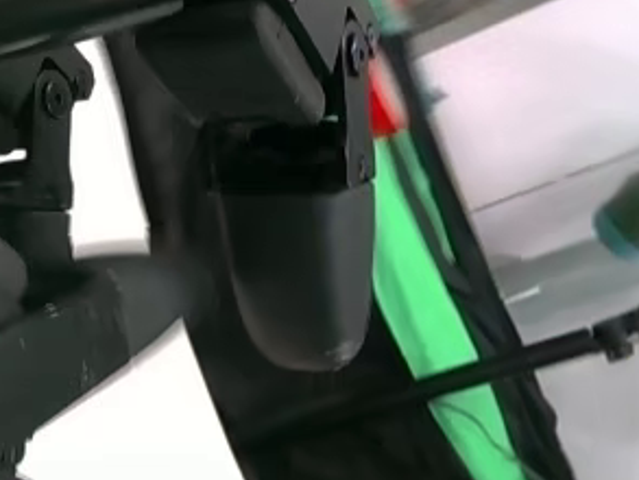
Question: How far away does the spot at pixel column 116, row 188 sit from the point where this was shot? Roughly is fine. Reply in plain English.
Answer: The spot at pixel column 116, row 188 sits 0.6 meters from the camera.

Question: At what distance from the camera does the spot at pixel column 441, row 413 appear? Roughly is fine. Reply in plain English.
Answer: The spot at pixel column 441, row 413 lies at roughly 0.9 meters from the camera.

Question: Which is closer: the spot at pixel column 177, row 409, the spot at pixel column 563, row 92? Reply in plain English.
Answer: Of the spot at pixel column 563, row 92 and the spot at pixel column 177, row 409, the one nearer the lens is the spot at pixel column 177, row 409.

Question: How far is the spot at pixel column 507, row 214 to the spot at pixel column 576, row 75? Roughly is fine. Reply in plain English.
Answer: Going straight from the spot at pixel column 507, row 214 to the spot at pixel column 576, row 75 covers 0.4 meters.

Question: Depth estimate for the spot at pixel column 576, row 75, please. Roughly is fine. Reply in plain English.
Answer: By my estimate, the spot at pixel column 576, row 75 is 2.2 meters from the camera.

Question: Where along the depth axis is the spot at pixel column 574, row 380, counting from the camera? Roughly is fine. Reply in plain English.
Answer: The depth at the spot at pixel column 574, row 380 is 2.1 meters.

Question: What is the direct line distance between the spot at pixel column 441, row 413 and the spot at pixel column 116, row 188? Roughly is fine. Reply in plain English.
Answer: A string stretched from the spot at pixel column 441, row 413 to the spot at pixel column 116, row 188 would measure 0.5 meters.

